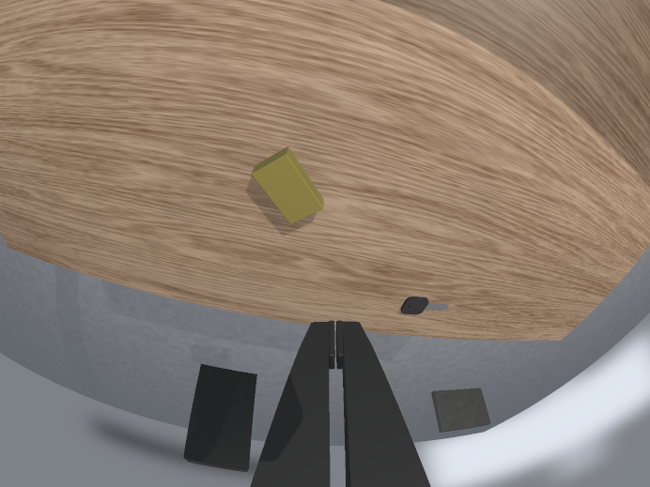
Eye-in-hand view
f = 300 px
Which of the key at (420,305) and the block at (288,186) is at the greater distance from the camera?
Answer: The key
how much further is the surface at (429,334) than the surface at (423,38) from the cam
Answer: 19.0 cm
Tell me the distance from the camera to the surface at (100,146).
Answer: 16.5 cm
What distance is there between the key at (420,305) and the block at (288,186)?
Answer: 18.0 cm
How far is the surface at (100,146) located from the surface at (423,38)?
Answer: 22.4 cm
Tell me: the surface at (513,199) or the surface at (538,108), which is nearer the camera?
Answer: The surface at (538,108)
